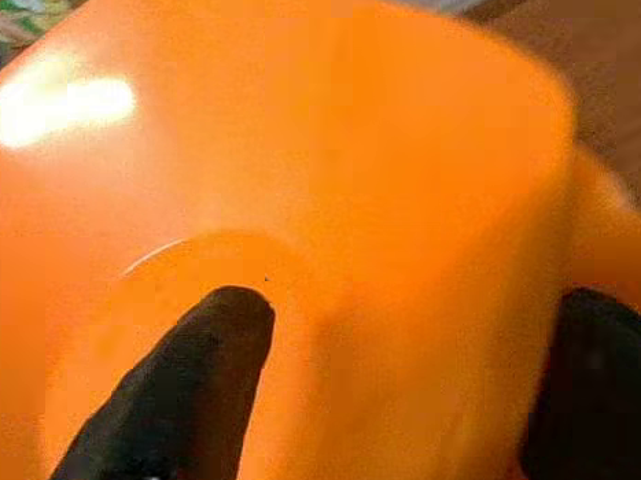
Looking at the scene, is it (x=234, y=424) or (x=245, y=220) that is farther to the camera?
(x=245, y=220)

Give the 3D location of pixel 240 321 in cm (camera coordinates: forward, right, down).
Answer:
(9.0, -1.3, 1.3)

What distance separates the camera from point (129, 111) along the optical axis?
18.3 centimetres

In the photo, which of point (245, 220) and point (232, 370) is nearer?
point (232, 370)

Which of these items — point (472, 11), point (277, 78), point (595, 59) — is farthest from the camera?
point (472, 11)

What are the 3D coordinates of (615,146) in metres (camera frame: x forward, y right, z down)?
(0.168, 0.093, -0.030)

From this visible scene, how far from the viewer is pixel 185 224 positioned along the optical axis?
0.18 meters

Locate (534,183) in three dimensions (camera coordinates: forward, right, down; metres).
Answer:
(0.083, 0.033, -0.009)

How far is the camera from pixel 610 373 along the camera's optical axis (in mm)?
69

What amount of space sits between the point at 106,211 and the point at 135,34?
0.06m

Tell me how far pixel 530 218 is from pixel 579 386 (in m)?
0.03

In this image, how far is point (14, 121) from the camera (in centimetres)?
18.3

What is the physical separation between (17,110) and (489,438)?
0.583ft

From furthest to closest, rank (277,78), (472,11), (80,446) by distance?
(472,11)
(277,78)
(80,446)

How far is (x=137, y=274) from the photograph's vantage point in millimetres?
180

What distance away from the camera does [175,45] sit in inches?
6.99

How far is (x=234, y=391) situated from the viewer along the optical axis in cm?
7.9

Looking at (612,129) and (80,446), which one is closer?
(80,446)

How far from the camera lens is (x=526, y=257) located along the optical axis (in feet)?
0.26

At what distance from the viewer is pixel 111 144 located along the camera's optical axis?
0.18 m

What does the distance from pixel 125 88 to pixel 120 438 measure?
14.5 centimetres

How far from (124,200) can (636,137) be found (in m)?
0.17
